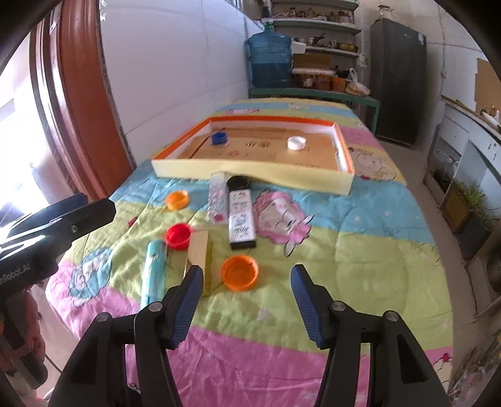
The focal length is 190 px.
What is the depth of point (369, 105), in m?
0.835
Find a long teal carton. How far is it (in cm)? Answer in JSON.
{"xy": [153, 271], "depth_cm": 16.1}
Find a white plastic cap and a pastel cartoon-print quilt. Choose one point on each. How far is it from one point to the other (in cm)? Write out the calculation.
White plastic cap: at (296, 143), depth ≈ 30.7 cm
Pastel cartoon-print quilt: at (360, 250), depth ≈ 16.9 cm
Gap across the image ≈ 16.5 cm
Depth gap = 30.7 − 16.9 = 13.8 cm
Distance = √(gap across the image² + depth gap²) = √(16.5² + 13.8²) = 21.5 cm
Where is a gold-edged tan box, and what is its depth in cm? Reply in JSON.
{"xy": [198, 254], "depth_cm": 16.5}
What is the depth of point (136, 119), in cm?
30.9
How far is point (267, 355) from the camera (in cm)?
11.4
